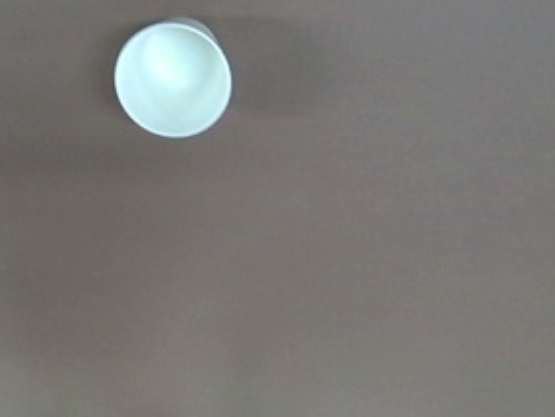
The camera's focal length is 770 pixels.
Question: From the camera's point of view, is the surface at x=370, y=218 more than 35 centimeters away?
Options: Yes | No
Answer: Yes

Question: From the camera's point of view, is the surface at x=524, y=141 more than 100 centimeters away?
Options: No | Yes
Answer: No

Question: From the camera's point of view, is the surface at x=174, y=115 more than 81 centimeters away?
Options: No | Yes
Answer: No

Question: From the camera's point of view, is the surface at x=40, y=6 more than 32 centimeters away?
Options: No | Yes
Answer: Yes

Question: From the camera's point of view, is the surface at x=42, y=30 more than 24 centimeters away?
Options: No | Yes
Answer: Yes

Question: From the camera's point of view, is the surface at x=439, y=0 more than 40 centimeters away?
Options: Yes | No
Answer: Yes

Question: Looking at this photo, what's the depth of the surface at x=552, y=370?
Options: 70.1 centimeters | 25.0 centimeters | 41.8 centimeters
Answer: 70.1 centimeters

